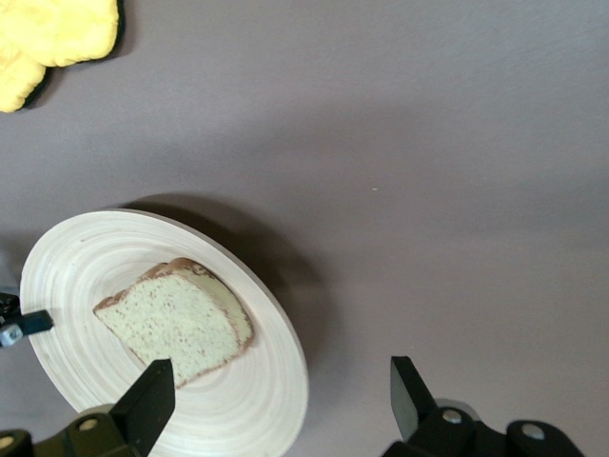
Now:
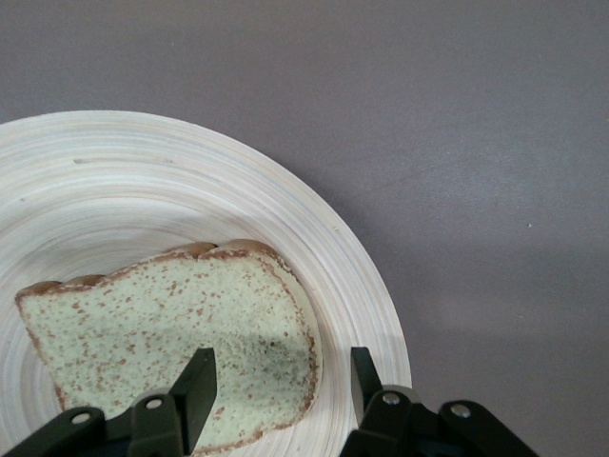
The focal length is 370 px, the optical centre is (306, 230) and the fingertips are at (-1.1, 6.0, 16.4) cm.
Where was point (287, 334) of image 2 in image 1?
[211, 310]
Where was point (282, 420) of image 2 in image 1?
[232, 353]
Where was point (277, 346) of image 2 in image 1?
[210, 316]
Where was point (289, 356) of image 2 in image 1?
[218, 321]
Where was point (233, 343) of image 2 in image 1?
[190, 317]
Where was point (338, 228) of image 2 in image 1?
[210, 243]
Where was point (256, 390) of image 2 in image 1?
[213, 339]
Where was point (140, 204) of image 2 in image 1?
[122, 251]
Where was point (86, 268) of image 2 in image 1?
[119, 286]
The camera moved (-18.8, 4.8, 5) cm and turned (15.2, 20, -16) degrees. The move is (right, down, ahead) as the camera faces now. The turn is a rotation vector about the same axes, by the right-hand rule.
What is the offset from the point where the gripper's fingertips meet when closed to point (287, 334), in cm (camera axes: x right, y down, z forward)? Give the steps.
Same point in image 1: (211, 310)
Lens distortion: small
Corrected for the turn = (211, 310) rotated by (-15.2, -20, 16) degrees = (-8, 388)
Disparity in x = -8 − 287 = -295 px
Pixels from centre = -8 − 306 = -314 px
Depth = (focal length × move right − pixels from centre × move ahead) / disparity = (370 × (-18.8) − (-314) × 5) / (-295) = (-6956 − (-1570)) / (-295) = -5386 / (-295) = 18.3 cm
Right of the camera = (x − centre x) × depth / focal length = (287 − 306) × 18.3 / 370 = -0.9 cm
Down from the camera = (y − centre y) × depth / focal length = (334 − 230) × 18.3 / 370 = 5.1 cm
From the fingertips = (right, down, depth) − fingertips = (-0.9, 5.1, 18.3) − (-1.1, 6.0, 16.4) = (0.2, -0.9, 1.9) cm
Would the fingertips close on that exact spot? no
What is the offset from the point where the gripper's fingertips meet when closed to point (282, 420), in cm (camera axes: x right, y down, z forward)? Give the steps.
Same point in image 1: (232, 353)
Lens distortion: small
Corrected for the turn = (232, 353) rotated by (-15.2, -20, 16) degrees = (-3, 454)
Disparity in x = -3 − 282 = -285 px
Pixels from centre = -3 − 306 = -309 px
Depth = (focal length × move right − pixels from centre × move ahead) / disparity = (370 × (-18.8) − (-309) × 5) / (-285) = (-6956 − (-1545)) / (-285) = -5411 / (-285) = 19.0 cm
Right of the camera ≈ -1.3 cm
Down from the camera ≈ 9.9 cm
From the fingertips = (right, down, depth) − fingertips = (-1.3, 9.9, 19.0) − (-1.1, 6.0, 16.4) = (-0.2, 3.9, 2.6) cm
Would the fingertips close on that exact spot? no
